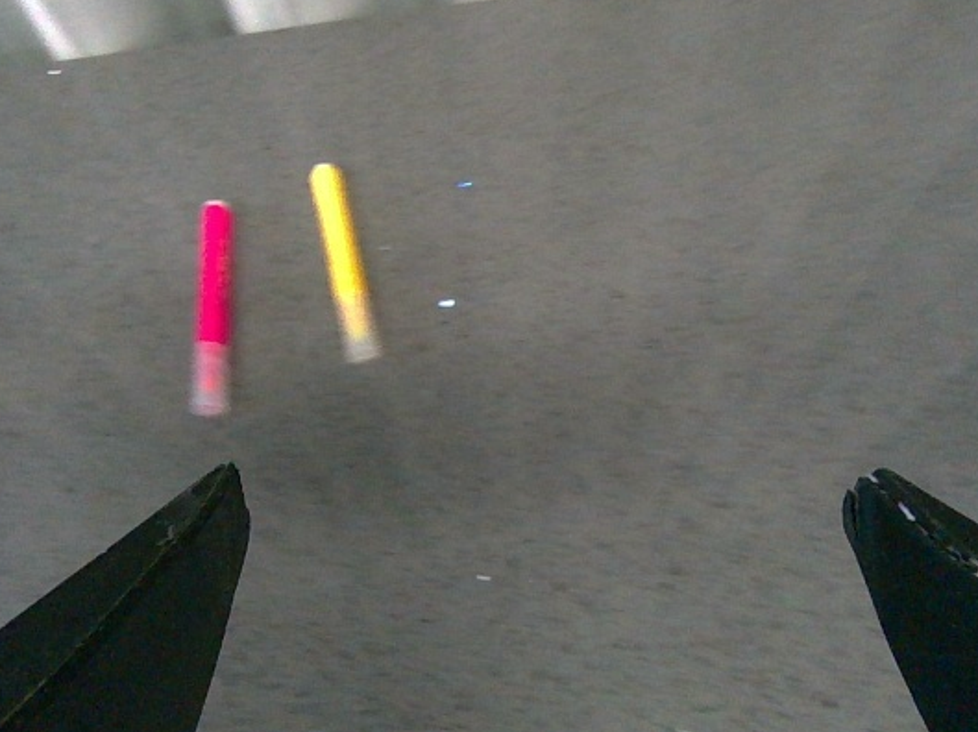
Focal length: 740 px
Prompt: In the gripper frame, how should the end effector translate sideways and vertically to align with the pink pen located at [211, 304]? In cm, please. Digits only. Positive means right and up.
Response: (-14.9, -11.7)

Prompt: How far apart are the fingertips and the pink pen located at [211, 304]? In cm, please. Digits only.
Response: 32.8

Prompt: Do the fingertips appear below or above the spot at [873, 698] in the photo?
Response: above

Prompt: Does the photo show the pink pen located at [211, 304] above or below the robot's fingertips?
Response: above

